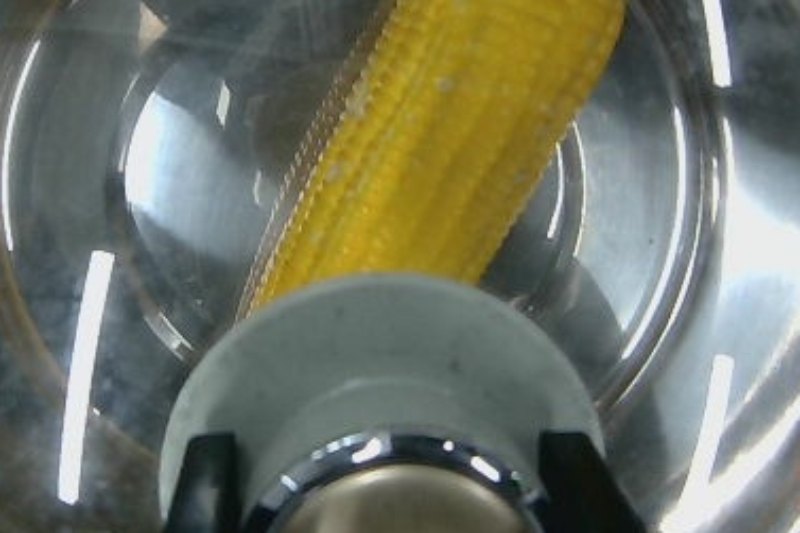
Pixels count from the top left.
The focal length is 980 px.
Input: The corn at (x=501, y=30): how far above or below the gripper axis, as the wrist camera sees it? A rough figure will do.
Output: Roughly 3 in up.
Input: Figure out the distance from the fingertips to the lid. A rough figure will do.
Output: About 5 in from the lid.
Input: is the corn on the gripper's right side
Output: Yes
